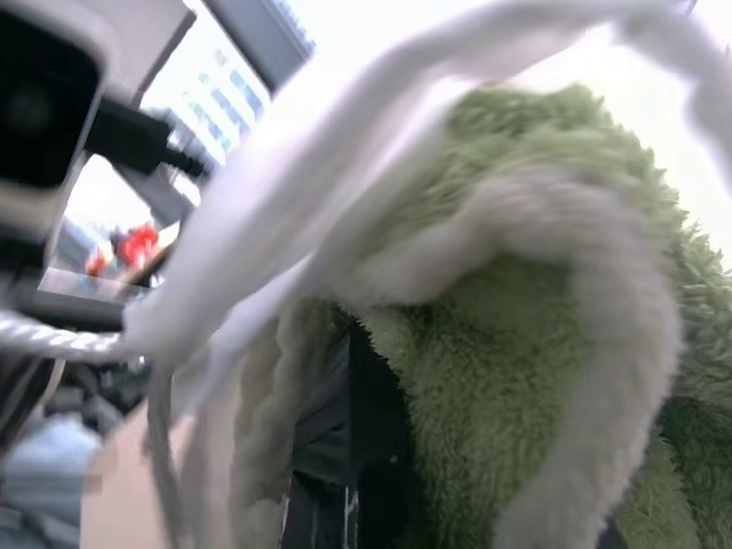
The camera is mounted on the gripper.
the light green fluffy terry towel @ x=515, y=344 distance from viewpoint (metres): 0.06
depth reading for the surface at x=365, y=452 (metres): 0.06
distance between the surface at x=510, y=21 and the light green fluffy terry towel @ x=515, y=344 (metres): 0.06
camera range to the surface at x=422, y=375 (metres): 0.06
estimated depth of the surface at x=572, y=97 (metres): 0.07
